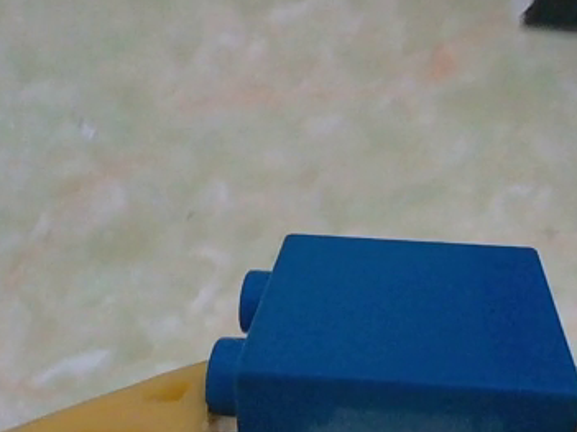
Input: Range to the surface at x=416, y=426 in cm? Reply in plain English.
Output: Somewhere near 7.2 cm.
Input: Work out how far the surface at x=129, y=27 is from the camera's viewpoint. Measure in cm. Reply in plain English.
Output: I'd say 23.5 cm.
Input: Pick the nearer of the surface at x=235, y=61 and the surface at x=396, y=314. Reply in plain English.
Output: Should be the surface at x=396, y=314.
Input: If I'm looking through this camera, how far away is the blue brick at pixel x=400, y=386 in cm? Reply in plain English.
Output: Around 7.0 cm.
